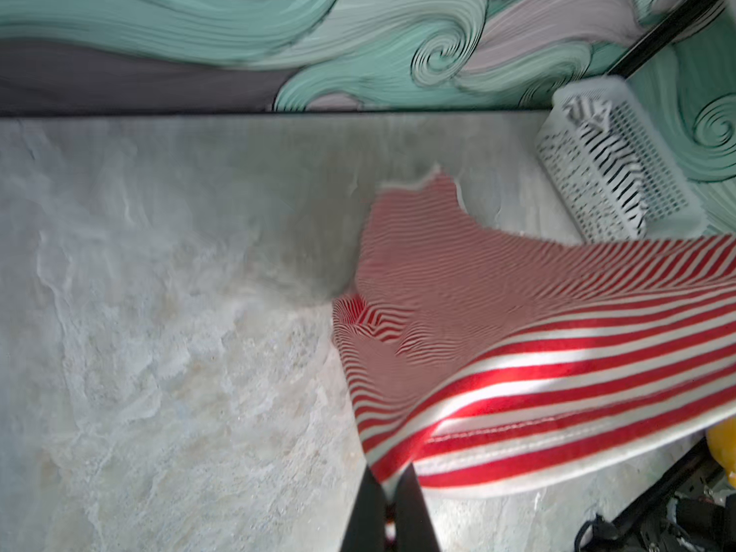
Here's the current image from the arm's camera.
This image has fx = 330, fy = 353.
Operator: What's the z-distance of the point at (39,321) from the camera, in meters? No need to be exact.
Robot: Around 0.35m.
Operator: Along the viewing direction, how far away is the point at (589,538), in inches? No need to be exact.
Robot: Around 18in.
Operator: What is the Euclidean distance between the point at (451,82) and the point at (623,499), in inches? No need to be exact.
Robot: Around 28in.
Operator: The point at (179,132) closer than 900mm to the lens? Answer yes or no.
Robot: Yes.
